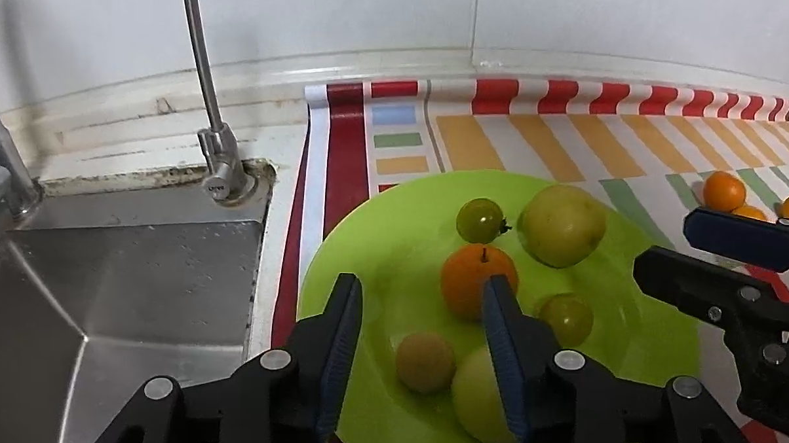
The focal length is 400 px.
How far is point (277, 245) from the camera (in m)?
0.25
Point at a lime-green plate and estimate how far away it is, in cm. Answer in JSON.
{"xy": [373, 262], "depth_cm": 22.4}
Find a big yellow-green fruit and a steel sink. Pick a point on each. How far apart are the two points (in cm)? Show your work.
Big yellow-green fruit: pixel (563, 225), depth ≈ 21.3 cm
Steel sink: pixel (99, 295), depth ≈ 22.0 cm
Offset in the image plane ≈ 32.4 cm
Depth offset = 22.0 - 21.3 = 0.7 cm
Straight-line distance = sqrt(offset in the image plane^2 + depth offset^2) = sqrt(32.4^2 + 0.7^2) = 32.4 cm
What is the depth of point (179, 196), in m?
0.30
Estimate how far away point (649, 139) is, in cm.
37.5
